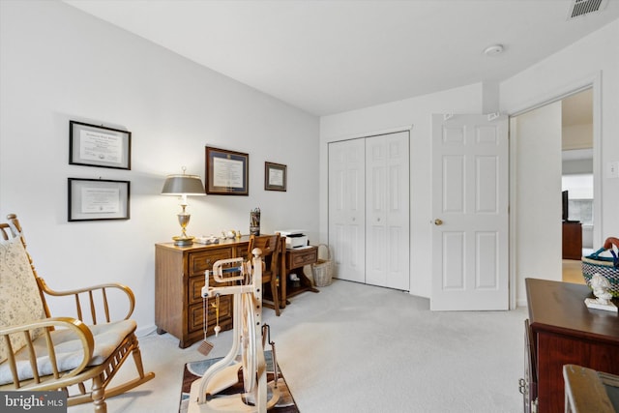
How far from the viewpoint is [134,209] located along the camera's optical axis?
2.32m

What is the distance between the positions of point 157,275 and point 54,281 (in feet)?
2.18

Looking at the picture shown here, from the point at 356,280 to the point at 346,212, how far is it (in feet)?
3.34

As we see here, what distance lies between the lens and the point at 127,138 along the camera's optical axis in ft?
7.41

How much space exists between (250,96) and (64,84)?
1743mm

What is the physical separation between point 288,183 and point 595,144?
9.99 feet

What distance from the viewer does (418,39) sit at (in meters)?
2.33

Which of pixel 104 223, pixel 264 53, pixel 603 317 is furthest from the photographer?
pixel 264 53

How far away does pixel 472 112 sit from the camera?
3.19m

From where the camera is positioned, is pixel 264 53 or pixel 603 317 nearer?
pixel 603 317

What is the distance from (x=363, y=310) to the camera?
9.71ft

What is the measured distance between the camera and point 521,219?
3145 mm

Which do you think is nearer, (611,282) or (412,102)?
(611,282)

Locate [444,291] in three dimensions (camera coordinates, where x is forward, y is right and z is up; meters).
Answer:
(3.01, 1.47, -0.93)

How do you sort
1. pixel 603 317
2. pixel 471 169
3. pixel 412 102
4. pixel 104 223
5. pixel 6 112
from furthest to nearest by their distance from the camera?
1. pixel 412 102
2. pixel 471 169
3. pixel 104 223
4. pixel 6 112
5. pixel 603 317

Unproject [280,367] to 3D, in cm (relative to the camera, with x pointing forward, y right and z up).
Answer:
(191, -20, -111)

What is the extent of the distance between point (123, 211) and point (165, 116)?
3.03ft

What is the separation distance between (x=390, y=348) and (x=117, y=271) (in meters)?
2.25

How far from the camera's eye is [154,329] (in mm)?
2420

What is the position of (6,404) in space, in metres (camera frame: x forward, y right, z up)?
(1.14, -1.25, -0.82)

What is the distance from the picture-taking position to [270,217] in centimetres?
358

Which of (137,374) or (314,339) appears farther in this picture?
(314,339)

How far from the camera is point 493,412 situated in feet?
4.90
